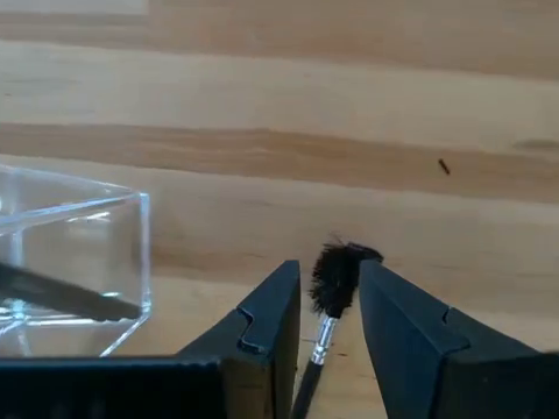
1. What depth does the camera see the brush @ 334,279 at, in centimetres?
14.5 centimetres
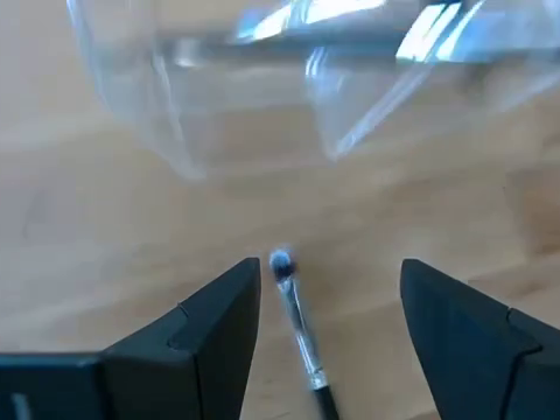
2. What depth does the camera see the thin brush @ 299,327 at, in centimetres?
13.8 centimetres
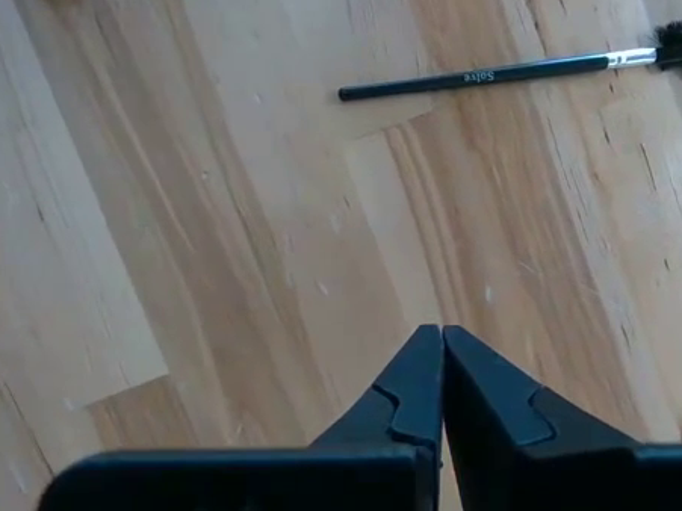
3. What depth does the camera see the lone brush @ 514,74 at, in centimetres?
18.2 centimetres
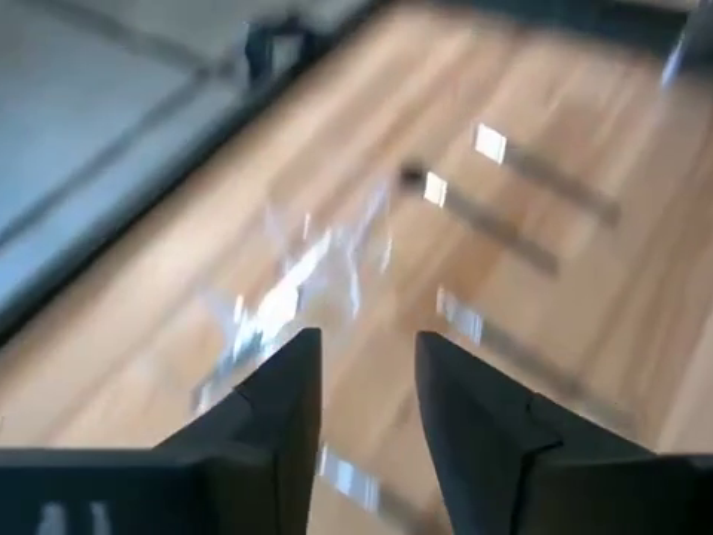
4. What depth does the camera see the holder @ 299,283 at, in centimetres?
36.5 centimetres
